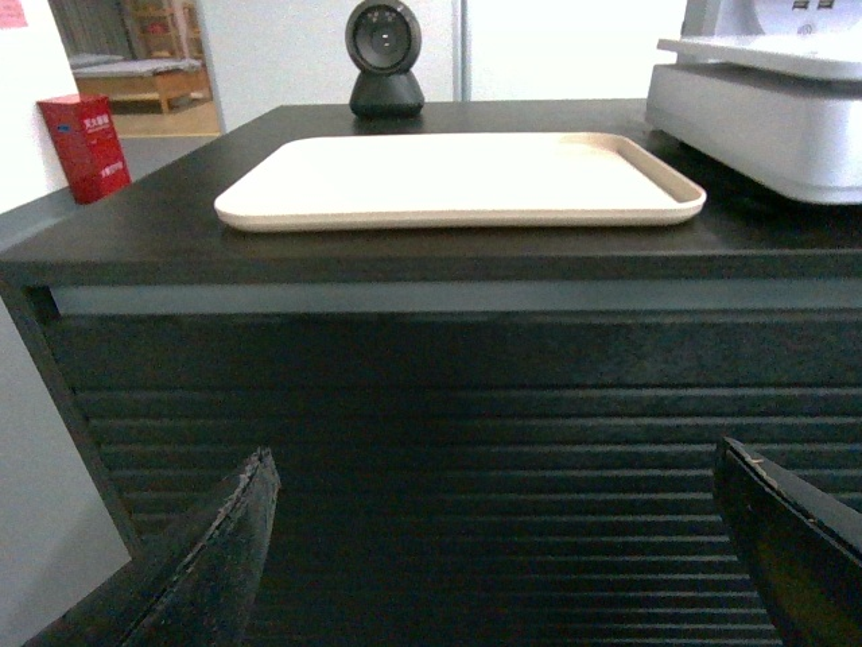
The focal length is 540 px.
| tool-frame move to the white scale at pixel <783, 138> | Right by 7.3 inches, then up by 0.5 inches, then forward by 9.6 inches |
